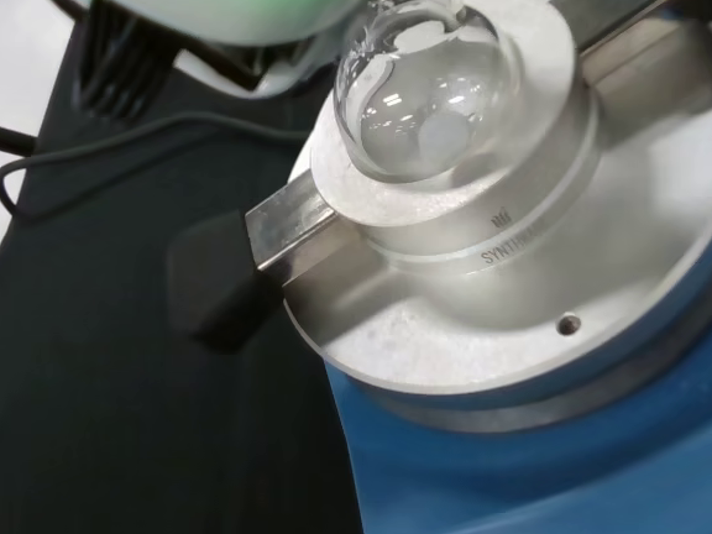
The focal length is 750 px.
How far back from the lens is the point at column 277, row 472, in m?
0.313 m
How far back from the lens is the point at column 387, row 532, in m?
0.247 m
How far back from the lens is the point at column 235, row 500, in m?
0.318 m
